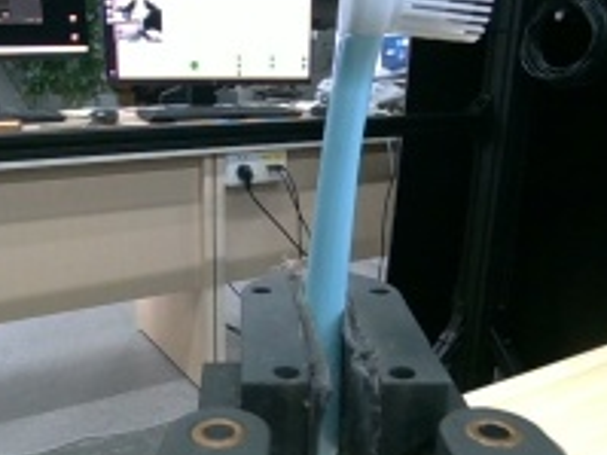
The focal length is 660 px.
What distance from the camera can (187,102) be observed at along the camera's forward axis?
1.968 metres

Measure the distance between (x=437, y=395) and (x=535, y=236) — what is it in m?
1.466

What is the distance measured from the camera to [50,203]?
141.4 centimetres

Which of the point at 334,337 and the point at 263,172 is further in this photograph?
the point at 263,172

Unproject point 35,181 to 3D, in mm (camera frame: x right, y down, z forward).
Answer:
(-570, -96, 1381)

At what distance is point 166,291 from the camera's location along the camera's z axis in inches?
65.18

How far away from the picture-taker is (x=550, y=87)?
1.389m

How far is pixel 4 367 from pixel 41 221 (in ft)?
2.394

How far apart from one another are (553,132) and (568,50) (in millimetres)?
163

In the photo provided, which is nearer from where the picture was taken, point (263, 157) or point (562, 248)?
point (562, 248)

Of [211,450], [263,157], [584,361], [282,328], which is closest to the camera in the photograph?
[211,450]

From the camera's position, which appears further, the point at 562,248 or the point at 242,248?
the point at 242,248

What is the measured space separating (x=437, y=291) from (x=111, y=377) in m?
0.979

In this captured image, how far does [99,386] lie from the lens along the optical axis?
1834 mm

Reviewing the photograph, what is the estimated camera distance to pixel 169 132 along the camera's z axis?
104.3 centimetres

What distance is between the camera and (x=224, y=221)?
1.665m

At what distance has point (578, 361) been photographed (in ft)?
2.070

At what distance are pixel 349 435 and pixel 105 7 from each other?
1.818 m

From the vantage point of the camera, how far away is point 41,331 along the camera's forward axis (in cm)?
216.7

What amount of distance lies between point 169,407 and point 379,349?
1.750 meters

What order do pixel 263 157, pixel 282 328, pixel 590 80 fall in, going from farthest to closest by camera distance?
pixel 263 157, pixel 590 80, pixel 282 328

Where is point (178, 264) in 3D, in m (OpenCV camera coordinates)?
(-0.316, 0.093, 1.648)

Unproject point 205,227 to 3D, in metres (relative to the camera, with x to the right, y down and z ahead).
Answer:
(-0.246, 0.002, 1.651)
